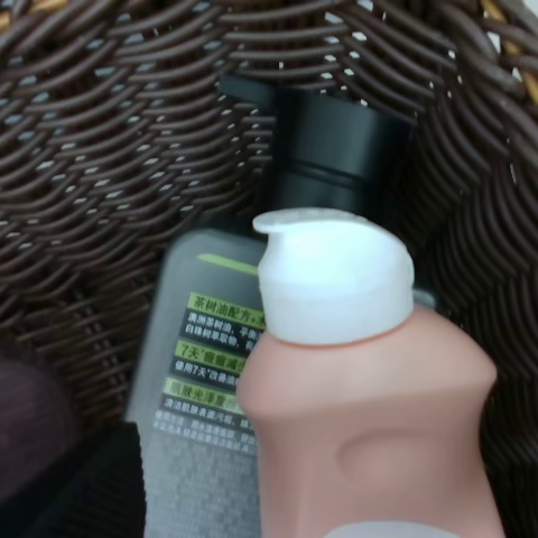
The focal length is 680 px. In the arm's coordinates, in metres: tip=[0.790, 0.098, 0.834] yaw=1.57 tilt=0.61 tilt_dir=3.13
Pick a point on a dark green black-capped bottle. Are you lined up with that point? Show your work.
Dark green black-capped bottle: pixel (210, 371)
Where the gripper would land, going straight down: (341, 438)
Gap right in the picture ~ -0.027 m
Gap up in the picture ~ 0.013 m
Picture right, in the arm's axes = (cos(yaw), sin(yaw)) = (cos(1.57), sin(1.57)) = (0.001, 1.000)
Picture up, in the arm's axes = (-sin(yaw), cos(yaw)) = (-1.000, 0.001)
Move = gap right * picture right + gap up * picture up = -0.027 * (0.001, 1.000) + 0.013 * (-1.000, 0.001) = (-0.013, -0.027) m
Target = tip + move = (0.790, 0.098) + (-0.013, -0.027) = (0.777, 0.071) m
Distance to move = sqrt((-0.013)**2 + (-0.027)**2) = 0.030 m
Lined up (within 0.02 m)? 0.030 >= 0.02, so no
